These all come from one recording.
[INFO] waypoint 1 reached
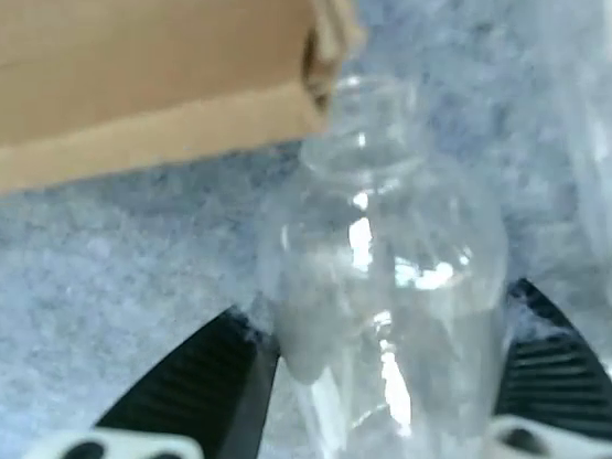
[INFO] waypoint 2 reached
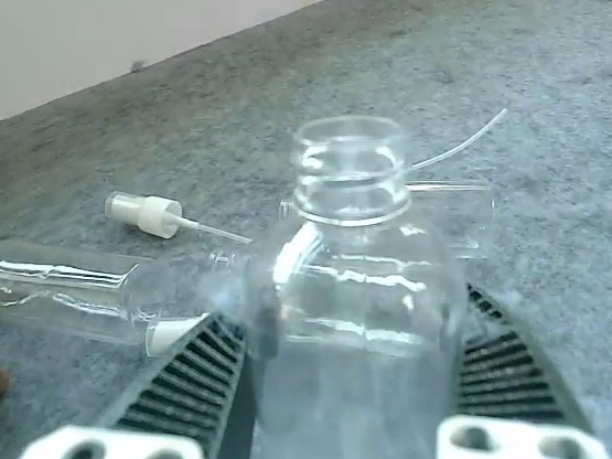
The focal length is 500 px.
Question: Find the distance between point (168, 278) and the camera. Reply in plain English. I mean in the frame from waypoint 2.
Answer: Roughly 274 millimeters.

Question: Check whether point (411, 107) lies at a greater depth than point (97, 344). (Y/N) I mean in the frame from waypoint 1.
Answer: N

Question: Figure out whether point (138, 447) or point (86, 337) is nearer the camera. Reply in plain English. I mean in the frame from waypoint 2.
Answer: Point (138, 447) sits closer.

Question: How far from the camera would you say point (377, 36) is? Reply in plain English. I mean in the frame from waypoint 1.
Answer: The camera is 81 millimeters from point (377, 36).

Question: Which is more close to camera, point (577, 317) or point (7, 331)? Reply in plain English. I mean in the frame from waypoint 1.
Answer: The closer one is point (577, 317).

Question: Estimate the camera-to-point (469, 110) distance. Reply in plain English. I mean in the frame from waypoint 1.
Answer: Close to 87 millimeters.

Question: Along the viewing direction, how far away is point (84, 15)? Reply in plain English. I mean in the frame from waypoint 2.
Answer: 417 millimeters or so.

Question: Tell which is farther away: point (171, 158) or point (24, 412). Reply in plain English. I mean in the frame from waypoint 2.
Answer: The farther one is point (171, 158).

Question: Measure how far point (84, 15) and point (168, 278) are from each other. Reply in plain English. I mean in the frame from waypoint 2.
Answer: That's roughly 274 millimeters.

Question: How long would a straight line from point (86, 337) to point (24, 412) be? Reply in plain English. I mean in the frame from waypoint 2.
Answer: I get 41 millimeters.

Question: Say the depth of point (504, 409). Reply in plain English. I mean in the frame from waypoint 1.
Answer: 84 millimeters from the camera.

